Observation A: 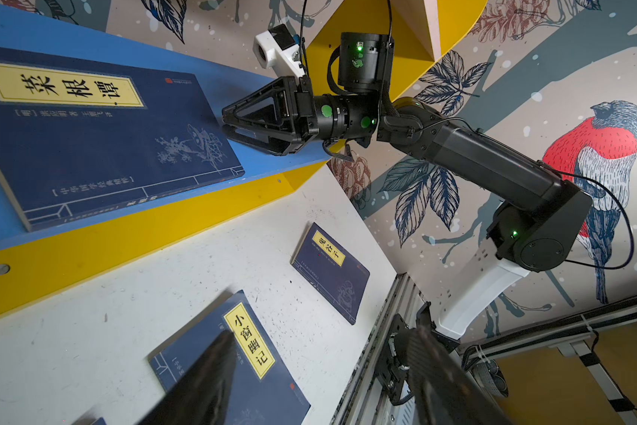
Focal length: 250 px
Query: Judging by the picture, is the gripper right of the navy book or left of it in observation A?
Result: right
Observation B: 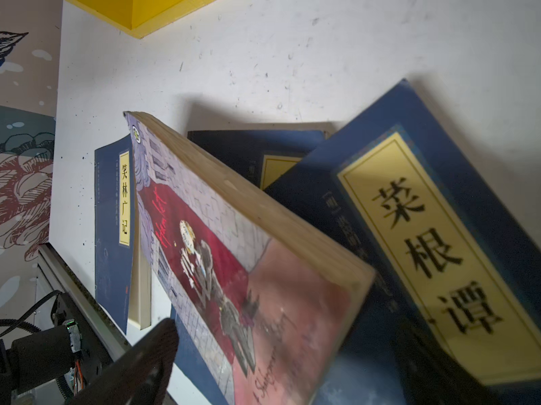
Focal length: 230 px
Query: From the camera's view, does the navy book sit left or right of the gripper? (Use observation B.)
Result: left
